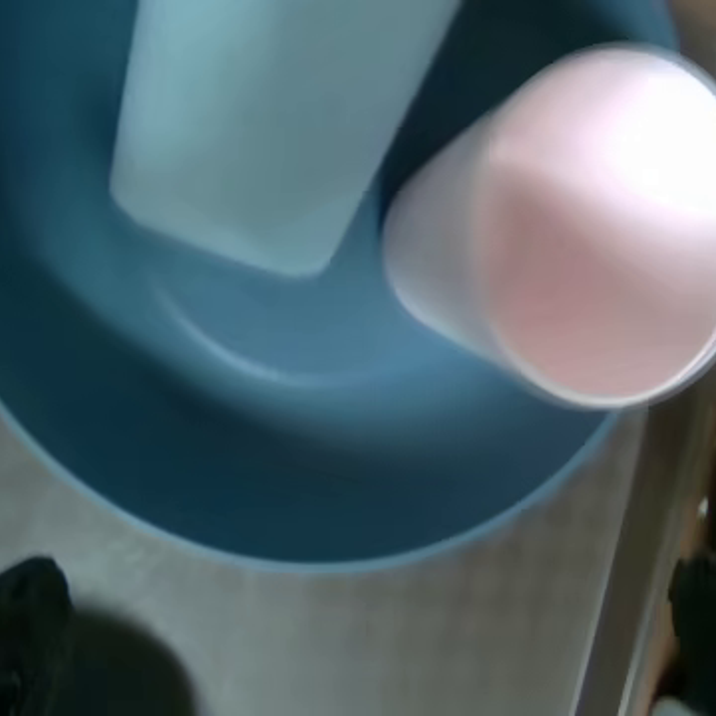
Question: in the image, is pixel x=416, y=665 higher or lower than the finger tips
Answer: lower

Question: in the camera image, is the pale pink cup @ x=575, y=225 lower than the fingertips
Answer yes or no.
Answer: no

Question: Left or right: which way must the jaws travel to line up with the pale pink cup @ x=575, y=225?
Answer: right

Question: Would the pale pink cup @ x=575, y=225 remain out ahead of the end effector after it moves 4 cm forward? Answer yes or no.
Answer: yes

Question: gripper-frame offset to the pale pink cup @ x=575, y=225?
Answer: right by 4.6 cm, up by 3.7 cm, forward by 6.8 cm

